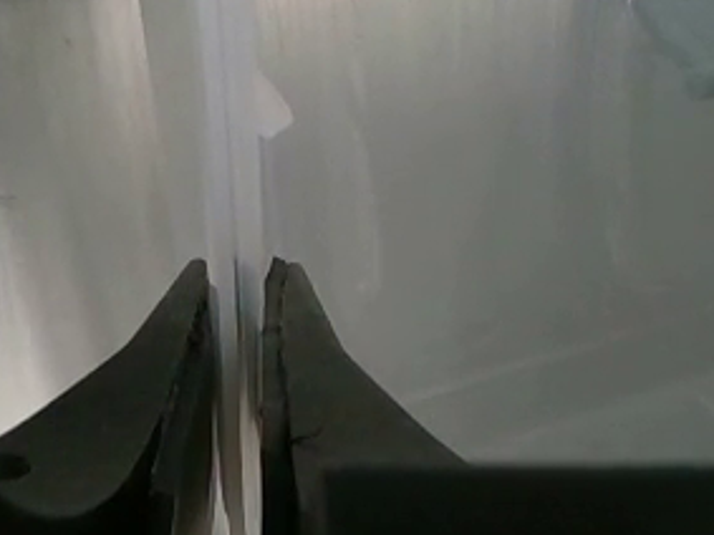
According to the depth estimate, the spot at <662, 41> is 313 millimeters from the camera.
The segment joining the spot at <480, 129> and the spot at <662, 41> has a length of 65 millimeters.
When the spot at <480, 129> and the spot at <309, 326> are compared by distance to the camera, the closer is the spot at <309, 326>.
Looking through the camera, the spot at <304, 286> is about 133 millimeters away.
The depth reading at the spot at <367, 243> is 306 millimeters.
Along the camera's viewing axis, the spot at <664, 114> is 319 millimeters out.
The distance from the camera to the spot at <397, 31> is 291 millimeters.
